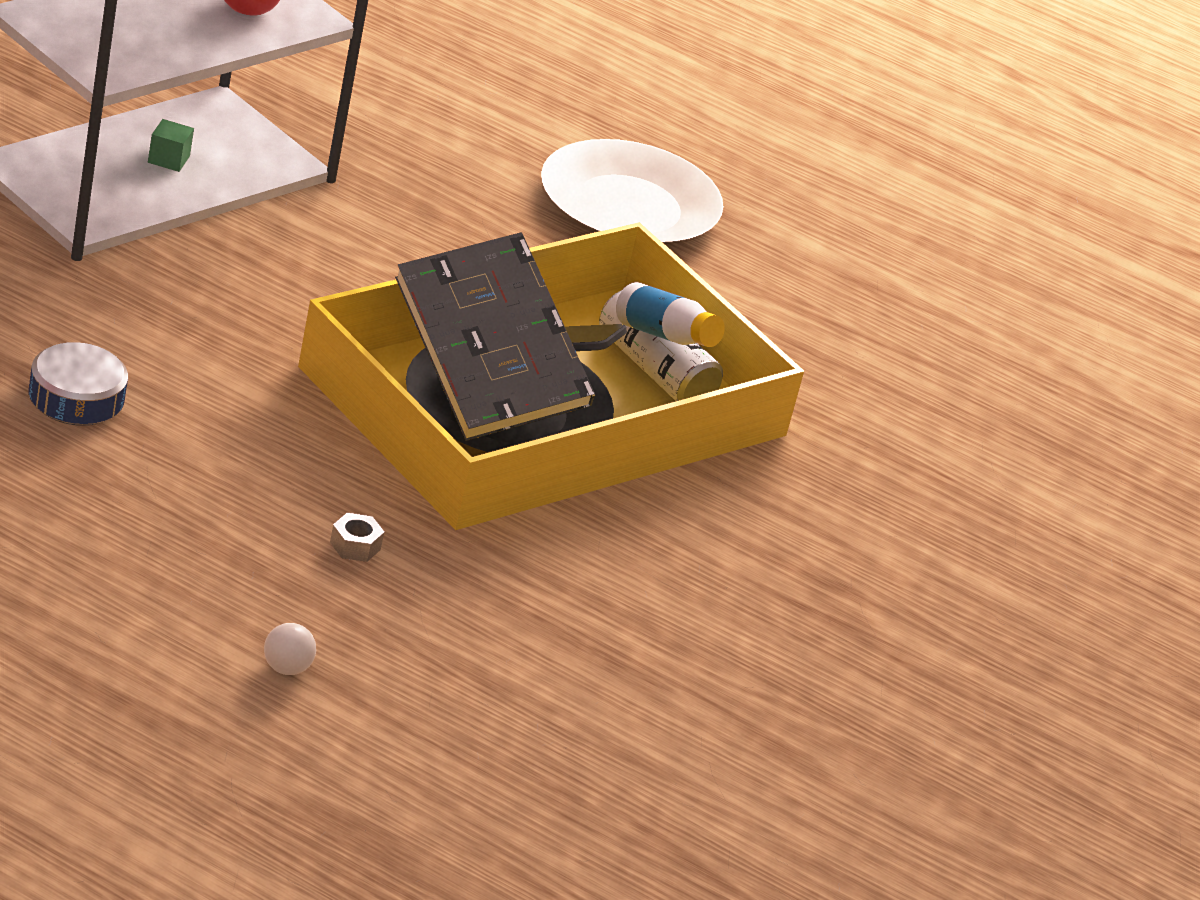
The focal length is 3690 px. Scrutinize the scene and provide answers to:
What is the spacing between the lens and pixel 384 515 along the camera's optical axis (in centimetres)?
323.3

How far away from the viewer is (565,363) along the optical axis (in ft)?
10.838

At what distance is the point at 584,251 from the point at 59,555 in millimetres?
673

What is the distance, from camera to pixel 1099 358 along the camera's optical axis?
12.028 ft

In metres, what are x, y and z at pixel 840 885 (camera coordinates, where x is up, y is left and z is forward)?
(-0.349, -0.193, 2.958)

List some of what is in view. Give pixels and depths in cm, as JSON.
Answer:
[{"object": "block", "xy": [170, 145], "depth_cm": 357.7}, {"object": "nut", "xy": [357, 537], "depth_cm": 316.6}]

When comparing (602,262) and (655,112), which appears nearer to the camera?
(602,262)

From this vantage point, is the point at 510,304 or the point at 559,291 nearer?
the point at 510,304

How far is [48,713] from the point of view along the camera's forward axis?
2939mm

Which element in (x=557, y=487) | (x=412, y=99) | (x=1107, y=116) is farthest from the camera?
(x=1107, y=116)

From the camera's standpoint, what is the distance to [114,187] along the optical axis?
3.547 meters

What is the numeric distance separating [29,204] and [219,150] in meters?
0.227

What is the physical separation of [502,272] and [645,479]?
0.749 feet

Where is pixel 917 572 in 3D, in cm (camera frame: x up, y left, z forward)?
(-11.0, -28.6, 331.8)

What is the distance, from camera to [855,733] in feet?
10.225

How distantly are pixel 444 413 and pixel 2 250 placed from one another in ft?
1.488

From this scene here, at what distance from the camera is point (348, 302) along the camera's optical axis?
3369 millimetres

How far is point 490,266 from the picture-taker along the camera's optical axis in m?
3.341
